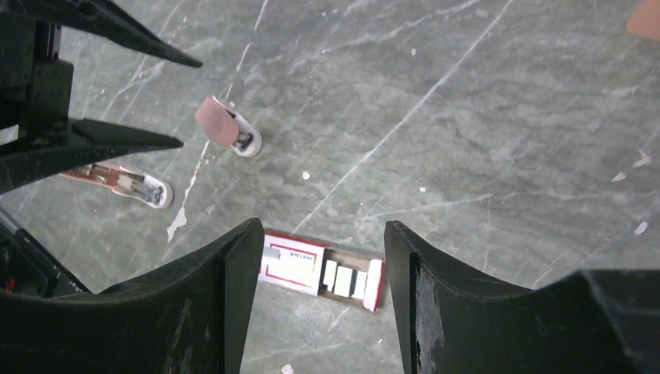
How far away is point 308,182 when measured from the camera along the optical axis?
0.286 metres

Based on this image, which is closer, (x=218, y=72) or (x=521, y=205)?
(x=521, y=205)

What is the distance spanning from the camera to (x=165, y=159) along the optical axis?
1.167ft

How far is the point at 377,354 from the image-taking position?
24.7 cm

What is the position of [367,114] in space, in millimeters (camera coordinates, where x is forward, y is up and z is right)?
(272, 57, 25)

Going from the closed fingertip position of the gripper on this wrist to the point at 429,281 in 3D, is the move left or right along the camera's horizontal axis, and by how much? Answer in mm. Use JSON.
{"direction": "right", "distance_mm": 28}

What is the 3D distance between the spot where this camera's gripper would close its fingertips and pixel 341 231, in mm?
122

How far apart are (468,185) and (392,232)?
0.132 meters

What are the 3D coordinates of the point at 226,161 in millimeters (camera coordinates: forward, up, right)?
(323, 23, -105)

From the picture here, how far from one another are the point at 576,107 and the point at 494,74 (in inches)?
2.20

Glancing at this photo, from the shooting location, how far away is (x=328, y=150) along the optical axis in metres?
0.282

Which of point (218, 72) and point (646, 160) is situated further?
point (218, 72)

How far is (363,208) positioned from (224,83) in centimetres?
19.2

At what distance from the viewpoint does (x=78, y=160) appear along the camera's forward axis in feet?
0.665

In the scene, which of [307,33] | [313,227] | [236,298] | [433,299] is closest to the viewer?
[433,299]

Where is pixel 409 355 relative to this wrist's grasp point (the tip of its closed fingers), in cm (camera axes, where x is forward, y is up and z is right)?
(-4.8, -3.3, 2.8)

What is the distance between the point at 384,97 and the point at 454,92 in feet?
0.173

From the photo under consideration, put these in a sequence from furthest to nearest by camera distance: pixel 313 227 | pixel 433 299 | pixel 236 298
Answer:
pixel 313 227 > pixel 236 298 > pixel 433 299

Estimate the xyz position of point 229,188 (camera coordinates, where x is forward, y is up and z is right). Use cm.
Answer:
(31.8, -0.3, -10.1)

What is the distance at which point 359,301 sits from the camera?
0.845ft

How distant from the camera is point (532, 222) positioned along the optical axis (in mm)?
219

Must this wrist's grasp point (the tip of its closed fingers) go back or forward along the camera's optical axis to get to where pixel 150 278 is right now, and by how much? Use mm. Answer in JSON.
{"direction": "back", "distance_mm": 67}

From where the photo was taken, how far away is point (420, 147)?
25.3 centimetres

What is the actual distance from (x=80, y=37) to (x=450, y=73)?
481 mm

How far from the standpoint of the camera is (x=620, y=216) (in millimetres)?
201

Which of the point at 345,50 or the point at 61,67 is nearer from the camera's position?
the point at 61,67

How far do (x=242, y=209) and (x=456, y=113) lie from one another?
0.654ft
